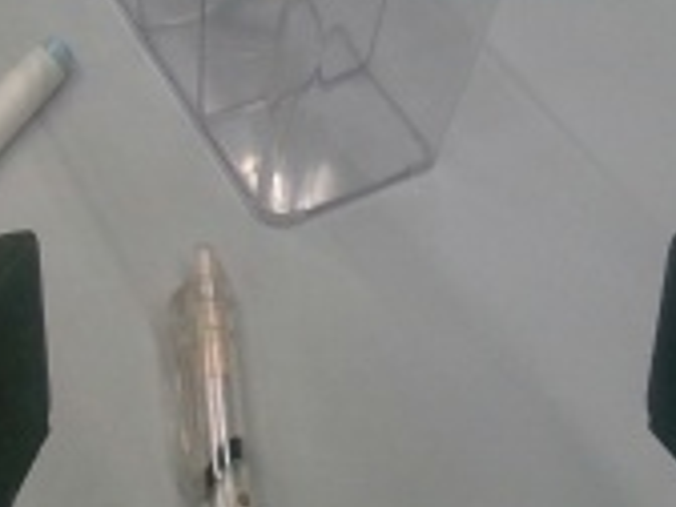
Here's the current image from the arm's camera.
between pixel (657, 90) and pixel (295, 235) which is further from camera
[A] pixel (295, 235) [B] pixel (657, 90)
B
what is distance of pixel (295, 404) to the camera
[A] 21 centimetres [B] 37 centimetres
A
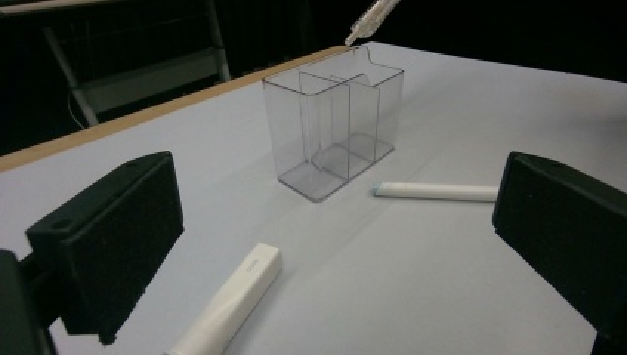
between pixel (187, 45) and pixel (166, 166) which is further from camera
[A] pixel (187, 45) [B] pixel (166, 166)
A
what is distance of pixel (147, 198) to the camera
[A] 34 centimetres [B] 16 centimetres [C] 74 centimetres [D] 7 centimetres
D
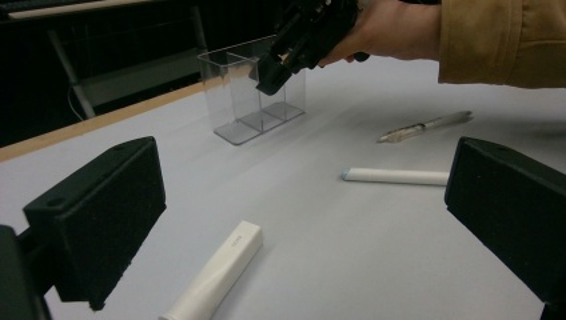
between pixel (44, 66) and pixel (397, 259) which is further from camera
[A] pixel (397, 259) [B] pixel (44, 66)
B
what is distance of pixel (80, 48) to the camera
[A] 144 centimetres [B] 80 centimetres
A
